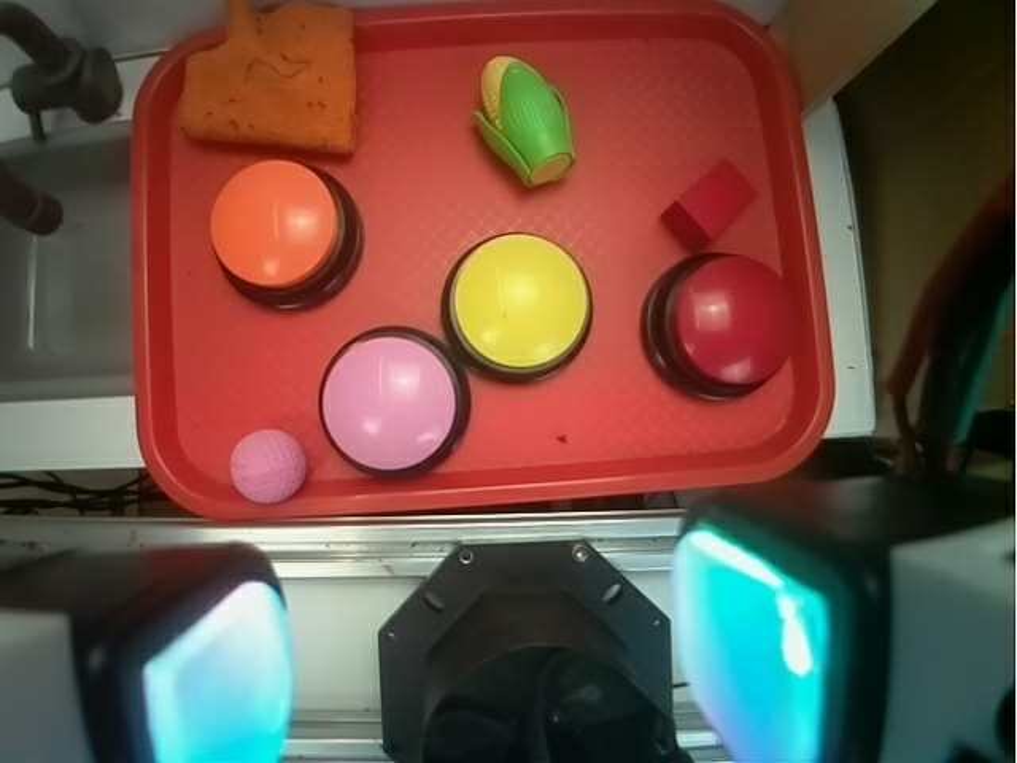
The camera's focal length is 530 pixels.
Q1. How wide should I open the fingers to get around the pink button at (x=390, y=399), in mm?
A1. 79mm.

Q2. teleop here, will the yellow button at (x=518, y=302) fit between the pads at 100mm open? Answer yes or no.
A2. Yes.

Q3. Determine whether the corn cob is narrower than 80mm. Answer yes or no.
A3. Yes.

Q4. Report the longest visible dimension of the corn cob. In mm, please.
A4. 75mm.

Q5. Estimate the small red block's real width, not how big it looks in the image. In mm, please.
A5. 33mm.

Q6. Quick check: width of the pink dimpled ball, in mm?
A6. 40mm.

